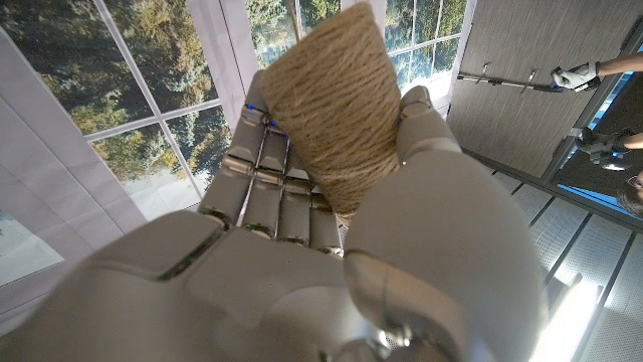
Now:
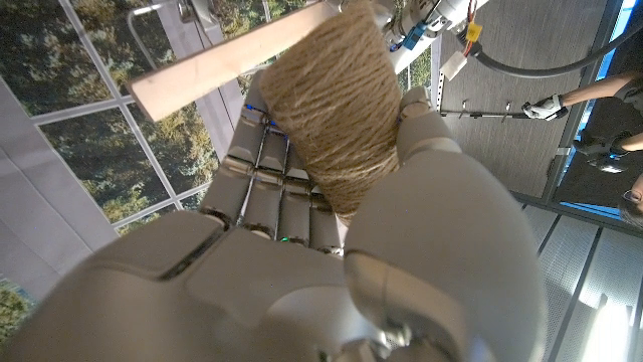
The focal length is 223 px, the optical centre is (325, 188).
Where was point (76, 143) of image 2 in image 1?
[27, 20]
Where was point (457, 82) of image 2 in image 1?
[483, 41]
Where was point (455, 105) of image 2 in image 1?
[475, 67]
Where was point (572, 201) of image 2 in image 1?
[569, 185]
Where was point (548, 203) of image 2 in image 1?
[545, 184]
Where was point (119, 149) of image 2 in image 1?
[86, 40]
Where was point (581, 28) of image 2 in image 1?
out of view
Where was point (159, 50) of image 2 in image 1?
out of view
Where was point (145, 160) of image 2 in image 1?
[121, 62]
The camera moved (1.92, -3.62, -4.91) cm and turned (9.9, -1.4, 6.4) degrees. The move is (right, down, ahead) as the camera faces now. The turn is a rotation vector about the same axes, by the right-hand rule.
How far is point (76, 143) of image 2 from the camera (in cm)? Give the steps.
Match in image 1: (27, 20)
Lens distortion: small, but non-square pixels can throw off triangulation
Depth by eye ≈ 39.3 cm
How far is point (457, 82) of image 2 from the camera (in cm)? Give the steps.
Match in image 1: (483, 41)
Lens distortion: small, but non-square pixels can throw off triangulation
Depth by eye ≈ 182.1 cm
